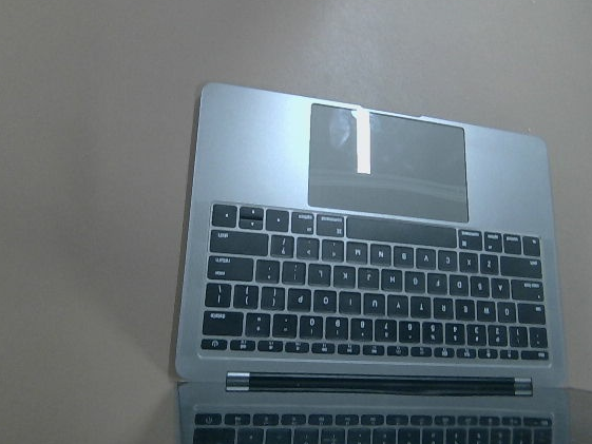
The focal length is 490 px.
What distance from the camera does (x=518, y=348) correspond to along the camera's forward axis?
15.21 inches

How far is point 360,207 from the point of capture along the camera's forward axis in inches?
14.96

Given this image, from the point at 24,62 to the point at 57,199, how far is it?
10.4 centimetres

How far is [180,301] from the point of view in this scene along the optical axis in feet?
1.119

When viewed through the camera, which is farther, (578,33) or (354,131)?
(578,33)

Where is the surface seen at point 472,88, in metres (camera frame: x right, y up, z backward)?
(0.161, 0.122, -0.444)

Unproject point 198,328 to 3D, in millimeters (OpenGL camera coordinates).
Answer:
(-65, -72, -332)

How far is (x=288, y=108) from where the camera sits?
38.6cm

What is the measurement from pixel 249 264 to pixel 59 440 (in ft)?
0.525

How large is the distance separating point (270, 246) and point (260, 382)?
9.4 cm

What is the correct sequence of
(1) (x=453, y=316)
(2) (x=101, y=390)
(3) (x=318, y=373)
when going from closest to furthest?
(2) (x=101, y=390)
(3) (x=318, y=373)
(1) (x=453, y=316)

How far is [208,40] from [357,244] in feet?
0.653

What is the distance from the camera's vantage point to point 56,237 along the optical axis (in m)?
0.332

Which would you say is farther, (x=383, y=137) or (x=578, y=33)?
(x=578, y=33)

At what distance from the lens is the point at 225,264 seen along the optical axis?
1.134 ft

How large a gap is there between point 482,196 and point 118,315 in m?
0.299

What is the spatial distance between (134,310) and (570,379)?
1.148 ft

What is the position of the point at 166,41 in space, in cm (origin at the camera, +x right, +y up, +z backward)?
(-10.0, 13.9, -38.2)

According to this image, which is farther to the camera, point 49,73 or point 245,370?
point 49,73

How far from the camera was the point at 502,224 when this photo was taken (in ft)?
1.340

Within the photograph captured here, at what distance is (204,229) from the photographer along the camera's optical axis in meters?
0.348

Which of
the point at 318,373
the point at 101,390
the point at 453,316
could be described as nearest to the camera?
the point at 101,390

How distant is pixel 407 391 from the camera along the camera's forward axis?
350 mm
